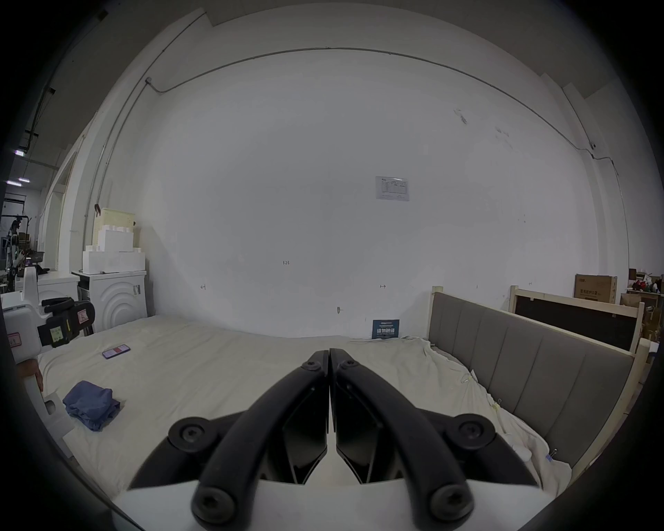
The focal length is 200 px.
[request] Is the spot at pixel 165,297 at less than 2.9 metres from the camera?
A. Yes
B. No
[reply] A
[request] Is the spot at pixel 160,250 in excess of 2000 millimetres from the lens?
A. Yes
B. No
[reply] B
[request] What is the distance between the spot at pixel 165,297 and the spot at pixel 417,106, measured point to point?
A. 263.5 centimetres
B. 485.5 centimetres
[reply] A
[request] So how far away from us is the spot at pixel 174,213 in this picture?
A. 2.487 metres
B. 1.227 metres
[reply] B
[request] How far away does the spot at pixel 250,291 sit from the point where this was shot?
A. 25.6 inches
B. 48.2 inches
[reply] B
